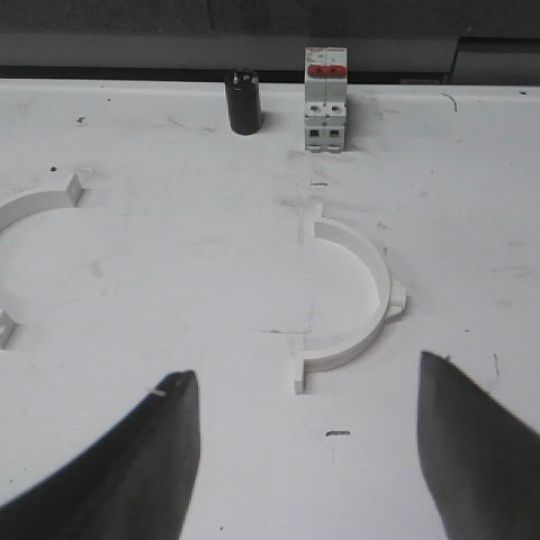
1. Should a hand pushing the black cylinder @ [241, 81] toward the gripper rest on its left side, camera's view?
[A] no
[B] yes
B
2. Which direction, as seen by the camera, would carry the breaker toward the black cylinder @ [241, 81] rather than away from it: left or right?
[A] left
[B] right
A
